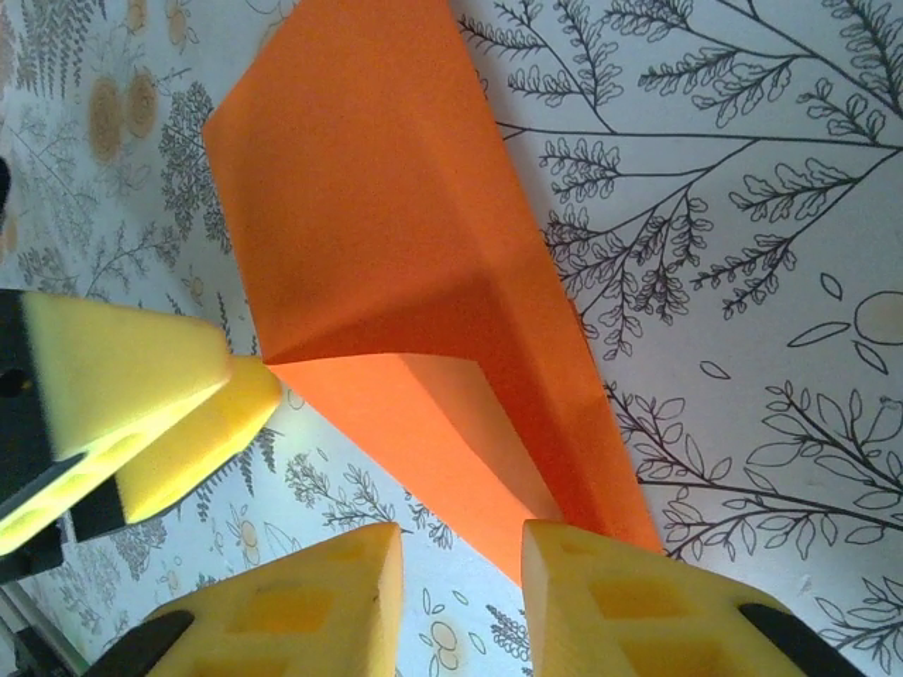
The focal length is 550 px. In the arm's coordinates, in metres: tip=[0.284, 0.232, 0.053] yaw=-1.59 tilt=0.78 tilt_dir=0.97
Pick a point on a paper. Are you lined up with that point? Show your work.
Paper: at (381, 226)
Spot straight below the gripper: (526, 513)
Offset right in the image ≈ -0.053 m
Offset up in the image ≈ 0.064 m
Image right, in the arm's axes = (cos(yaw), sin(yaw)) = (cos(-1.59), sin(-1.59)) = (-0.019, -1.000)
Image up, in the arm's axes = (-sin(yaw), cos(yaw)) = (1.000, -0.019)
Move = offset right · image right + offset up · image up = -0.053 · (-0.019, -1.000) + 0.064 · (1.000, -0.019) = (0.065, 0.052) m
New position = tip + move = (0.284, 0.232) + (0.065, 0.052) = (0.349, 0.284) m
Length of the move = √(0.065² + 0.052²) = 0.083 m
Lined up (within 0.02 m)? 0.083 ≥ 0.02, so no
